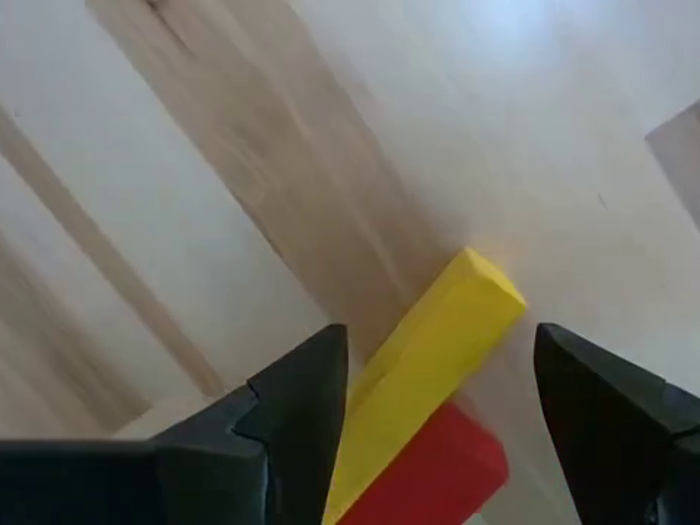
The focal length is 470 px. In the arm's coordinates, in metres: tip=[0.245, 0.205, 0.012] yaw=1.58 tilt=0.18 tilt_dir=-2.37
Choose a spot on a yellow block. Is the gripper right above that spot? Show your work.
Yellow block: pixel (444, 337)
Going straight down, the gripper lands at: (444, 345)
Gap right in the image: about 0.000 m
Gap up in the image: about 0.004 m
Image right, in the arm's axes = (cos(yaw), sin(yaw)) = (cos(1.58), sin(1.58)) = (-0.009, 1.000)
Image up, in the arm's axes = (-sin(yaw), cos(yaw)) = (-1.000, -0.009)
Move = gap right * image right + gap up * image up = 0.000 * (-0.009, 1.000) + 0.004 * (-1.000, -0.009) = (-0.004, 0.000) m
Goal = tip + move = (0.245, 0.205) + (-0.004, 0.000) = (0.241, 0.205) m
Distance to move = sqrt((-0.004)^2 + 0.000^2) = 0.004 m
Lined up (within 0.02 m)? 0.004 < 0.02, so yes
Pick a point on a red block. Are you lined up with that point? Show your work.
Red block: pixel (444, 474)
Going straight down, the gripper lands at: (444, 345)
Gap right in the image: about 0.001 m
Gap up in the image: about -0.039 m
Image right, in the arm's axes = (cos(yaw), sin(yaw)) = (cos(1.58), sin(1.58)) = (-0.009, 1.000)
Image up, in the arm's axes = (-sin(yaw), cos(yaw)) = (-1.000, -0.009)
Move = gap right * image right + gap up * image up = 0.001 * (-0.009, 1.000) + (-0.039) * (-1.000, -0.009) = (0.039, 0.001) m
Goal = tip + move = (0.245, 0.205) + (0.039, 0.001) = (0.284, 0.206) m
Distance to move = sqrt(0.039^2 + 0.001^2) = 0.039 m
Lined up (within 0.02 m)? 0.039 >= 0.02, so no
